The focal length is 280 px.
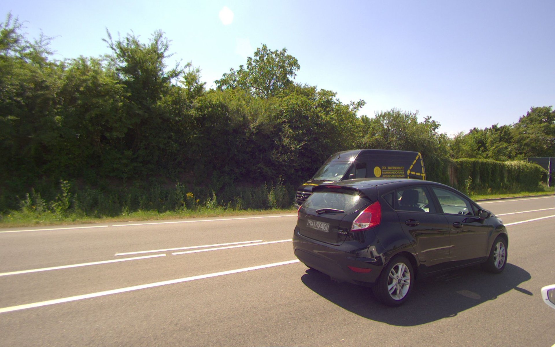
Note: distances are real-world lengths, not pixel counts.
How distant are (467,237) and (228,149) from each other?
13003mm

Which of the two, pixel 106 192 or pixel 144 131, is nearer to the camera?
pixel 106 192

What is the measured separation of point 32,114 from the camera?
1196cm

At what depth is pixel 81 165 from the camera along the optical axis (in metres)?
13.8

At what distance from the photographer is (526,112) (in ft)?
145

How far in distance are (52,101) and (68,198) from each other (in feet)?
16.0

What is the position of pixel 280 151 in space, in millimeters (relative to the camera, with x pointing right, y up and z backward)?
(68, 1472, -17736)

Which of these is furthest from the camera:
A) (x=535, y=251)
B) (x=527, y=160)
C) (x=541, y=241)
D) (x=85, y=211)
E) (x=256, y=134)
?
(x=527, y=160)

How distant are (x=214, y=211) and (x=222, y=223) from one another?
2314 millimetres

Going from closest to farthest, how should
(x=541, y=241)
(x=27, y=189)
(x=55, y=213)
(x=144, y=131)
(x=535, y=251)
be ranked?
(x=535, y=251)
(x=541, y=241)
(x=55, y=213)
(x=27, y=189)
(x=144, y=131)

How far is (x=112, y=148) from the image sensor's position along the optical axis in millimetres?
14140

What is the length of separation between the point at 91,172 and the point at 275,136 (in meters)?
9.77

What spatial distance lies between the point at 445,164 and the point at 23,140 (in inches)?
1101

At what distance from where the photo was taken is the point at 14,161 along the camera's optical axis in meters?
12.7

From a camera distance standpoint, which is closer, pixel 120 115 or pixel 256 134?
pixel 120 115

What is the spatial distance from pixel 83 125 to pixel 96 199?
12.5 ft

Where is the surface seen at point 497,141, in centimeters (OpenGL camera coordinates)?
(3389, 505, -4419)

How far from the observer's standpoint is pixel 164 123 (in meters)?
15.0

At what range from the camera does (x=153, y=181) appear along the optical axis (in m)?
14.1

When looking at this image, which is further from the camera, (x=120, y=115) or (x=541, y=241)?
(x=120, y=115)

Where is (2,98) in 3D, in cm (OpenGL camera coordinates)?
(-1075, 287, -1104)

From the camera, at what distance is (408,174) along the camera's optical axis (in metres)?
11.7

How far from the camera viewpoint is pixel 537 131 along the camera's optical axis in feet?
135
